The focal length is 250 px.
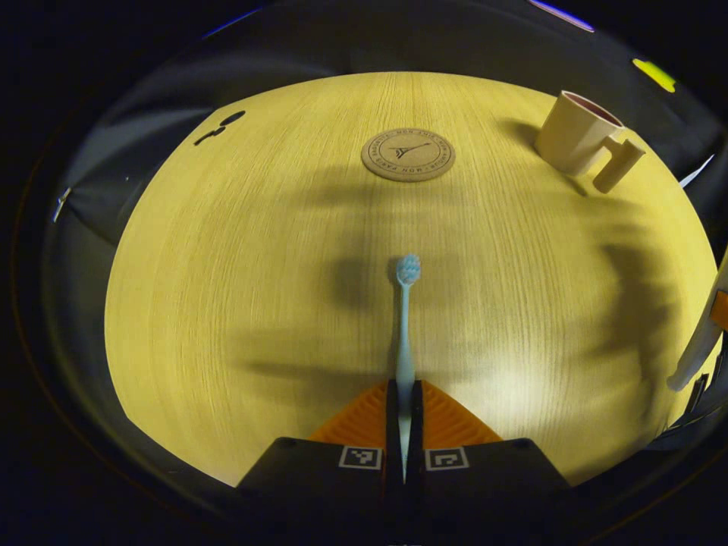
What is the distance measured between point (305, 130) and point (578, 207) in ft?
1.067

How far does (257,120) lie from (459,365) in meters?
0.436

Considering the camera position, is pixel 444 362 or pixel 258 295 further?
pixel 258 295

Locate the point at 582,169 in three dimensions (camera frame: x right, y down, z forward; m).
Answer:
(0.233, -0.138, 0.162)

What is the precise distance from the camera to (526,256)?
0.151 meters

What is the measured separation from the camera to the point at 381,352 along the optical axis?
150 millimetres

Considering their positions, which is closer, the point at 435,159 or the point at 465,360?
the point at 465,360

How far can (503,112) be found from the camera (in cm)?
24.0

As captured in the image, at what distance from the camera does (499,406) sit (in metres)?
0.119

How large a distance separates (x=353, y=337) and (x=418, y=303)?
0.051 metres

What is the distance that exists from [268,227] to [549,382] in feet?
0.868

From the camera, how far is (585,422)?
0.093 meters

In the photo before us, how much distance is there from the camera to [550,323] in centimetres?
13.2

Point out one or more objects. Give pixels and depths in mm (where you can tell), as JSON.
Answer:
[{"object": "round cork coaster", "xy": [408, 154], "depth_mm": 205}, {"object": "beige cup", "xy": [575, 136], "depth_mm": 129}, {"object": "toothpaste", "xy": [704, 318]}, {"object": "pale blue toothbrush", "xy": [405, 318], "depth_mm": 149}, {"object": "wooden table", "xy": [225, 288], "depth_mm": 186}]

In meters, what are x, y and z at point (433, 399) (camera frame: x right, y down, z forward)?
(0.034, 0.076, 0.108)

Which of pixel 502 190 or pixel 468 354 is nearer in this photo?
pixel 468 354

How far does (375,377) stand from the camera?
5.71 inches

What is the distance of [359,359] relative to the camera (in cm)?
15.1
